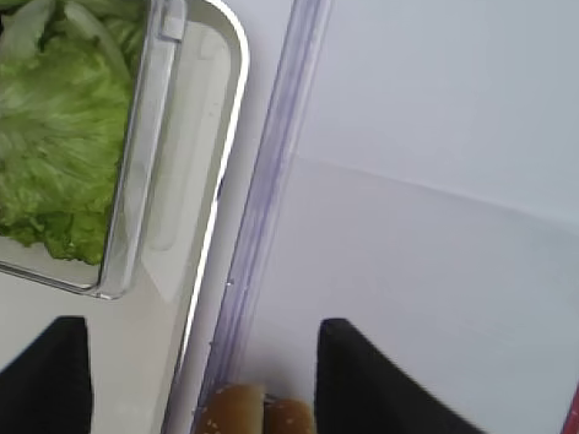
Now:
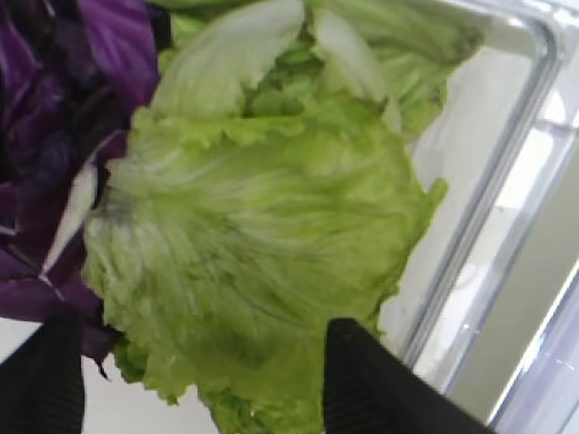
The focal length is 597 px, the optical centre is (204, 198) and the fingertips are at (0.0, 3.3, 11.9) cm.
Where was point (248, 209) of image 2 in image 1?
[51, 114]
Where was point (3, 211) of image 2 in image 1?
out of view
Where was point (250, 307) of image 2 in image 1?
[56, 170]
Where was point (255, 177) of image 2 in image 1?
[55, 97]
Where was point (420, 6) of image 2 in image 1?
out of view
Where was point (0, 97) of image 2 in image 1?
out of view
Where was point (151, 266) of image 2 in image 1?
[2, 156]
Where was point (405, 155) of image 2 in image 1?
[121, 69]
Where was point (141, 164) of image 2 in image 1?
out of view
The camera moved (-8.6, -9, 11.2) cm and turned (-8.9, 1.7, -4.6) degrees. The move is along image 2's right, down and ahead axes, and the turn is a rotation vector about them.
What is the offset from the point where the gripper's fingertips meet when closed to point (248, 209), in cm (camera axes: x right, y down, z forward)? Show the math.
Match in image 1: (51, 114)
Lens distortion: small
With the camera's turn undone = (51, 114) rotated by (8.9, -1.7, 4.6) degrees = (37, 2)
Shift in x = 37 - 248 = -211 px
Pixels from centre = 37 - 204 = -167 px
Depth = (focal length · move right - pixels from centre · move ahead) / shift = (597 · (-8.6) - (-167) · 11.2) / (-211) = (-5134.2 - (-1870.4)) / (-211) = -3263.8 / (-211) = 15.5 cm
Right of the camera = (x - centre x) · depth / focal length = (248 - 204) · 15.5 / 597 = 1.1 cm
Down from the camera = (y - centre y) · depth / focal length = (209 - 198) · 15.5 / 597 = 0.3 cm
Offset = (right, down, depth) - fingertips = (1.1, 0.3, 15.5) - (0.0, 3.3, 11.9) = (1.1, -3.0, 3.6) cm
Would closing now pinch that exact spot? no
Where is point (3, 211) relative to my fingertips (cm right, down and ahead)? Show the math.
Match in image 1: out of view, so can't triangulate
Estimated depth ≈ 18.0 cm
Right of the camera = (x - centre x) · depth / focal length = (3 - 204) · 18.0 / 597 = -6.1 cm
Down from the camera = (y - centre y) · depth / focal length = (211 - 198) · 18.0 / 597 = 0.4 cm
Offset = (right, down, depth) - fingertips = (-6.1, 0.4, 18.0) - (0.0, 3.3, 11.9) = (-6.1, -2.9, 6.1) cm
Would closing now pinch that exact spot? no
